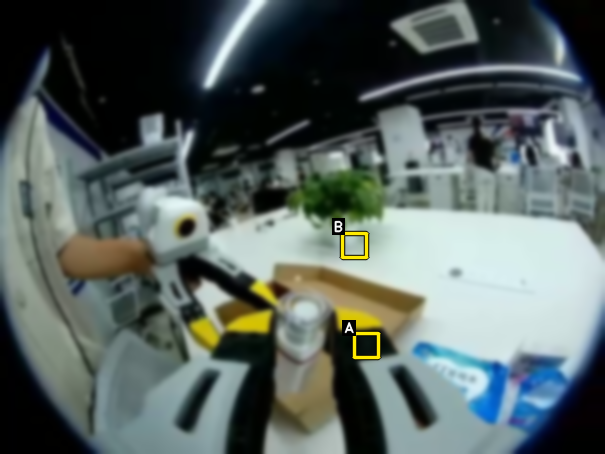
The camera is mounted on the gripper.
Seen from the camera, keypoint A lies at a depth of 6.8 cm.
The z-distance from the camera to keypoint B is 74.8 cm.
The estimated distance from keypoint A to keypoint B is 70.2 cm.
